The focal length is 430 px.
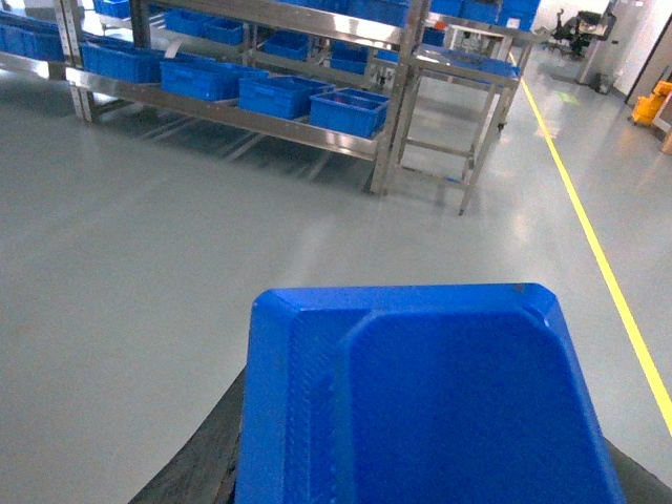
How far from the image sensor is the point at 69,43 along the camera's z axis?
2.439 metres

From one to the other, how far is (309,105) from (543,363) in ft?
8.921

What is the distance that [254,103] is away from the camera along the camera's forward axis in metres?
2.342

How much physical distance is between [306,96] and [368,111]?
1.687 feet

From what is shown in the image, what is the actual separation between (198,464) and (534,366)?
0.053 m

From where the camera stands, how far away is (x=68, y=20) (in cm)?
238.0

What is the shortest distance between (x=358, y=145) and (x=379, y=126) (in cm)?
26.2

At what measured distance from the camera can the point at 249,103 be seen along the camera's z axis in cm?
235.0

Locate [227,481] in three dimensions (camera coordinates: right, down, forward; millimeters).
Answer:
(-17, 33, 63)

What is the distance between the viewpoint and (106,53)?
2.351 m

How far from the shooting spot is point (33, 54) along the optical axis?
2469 millimetres

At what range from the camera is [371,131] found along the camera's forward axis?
226.7 cm

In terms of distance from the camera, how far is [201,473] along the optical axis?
0.064m

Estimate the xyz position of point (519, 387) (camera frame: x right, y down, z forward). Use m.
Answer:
(0.025, 0.018, 0.061)

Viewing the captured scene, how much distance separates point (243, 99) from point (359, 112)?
0.672 metres

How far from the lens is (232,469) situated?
2.52 inches

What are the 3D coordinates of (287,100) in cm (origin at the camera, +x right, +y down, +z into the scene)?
(-31.2, -87.8, 229.2)
